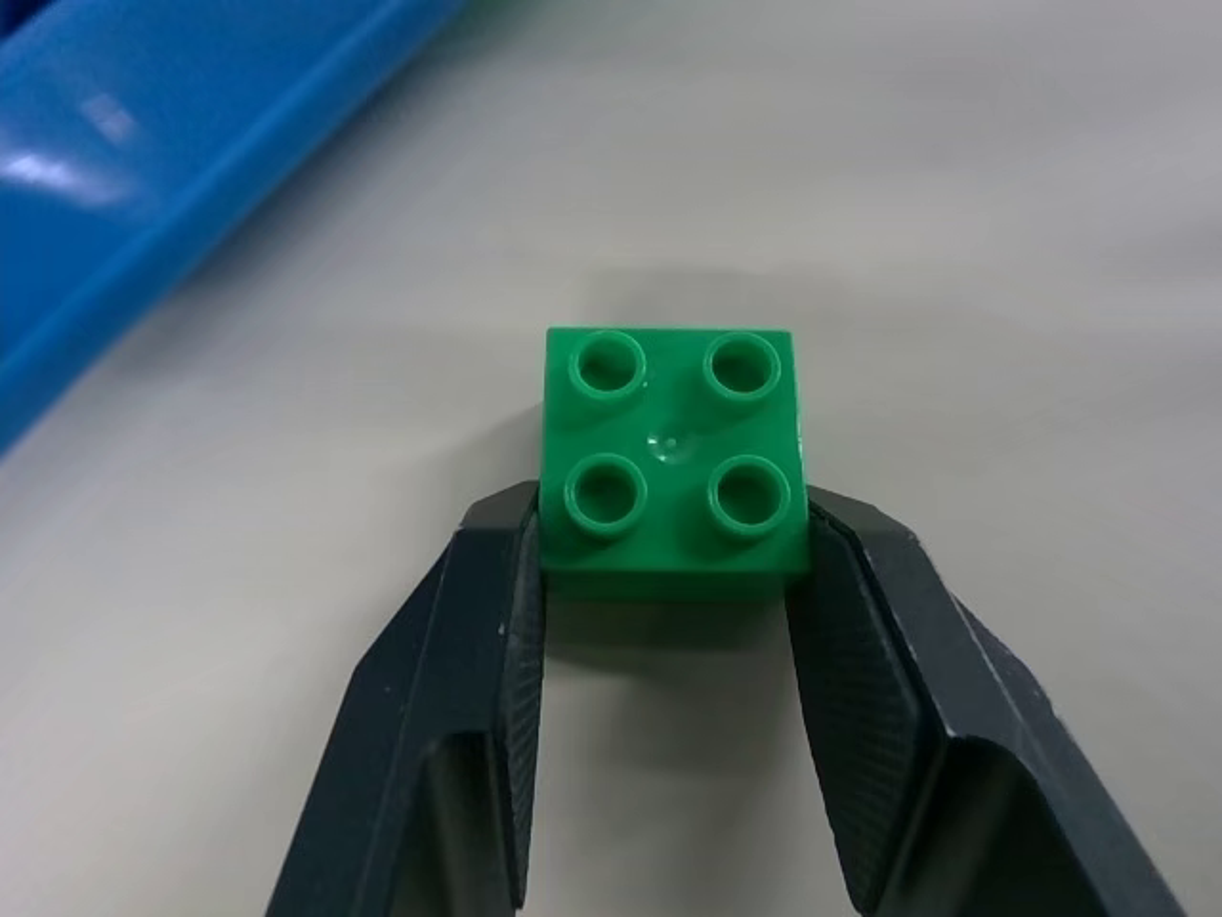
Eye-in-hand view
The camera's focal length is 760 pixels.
the four-stud green block breadth: 31 mm
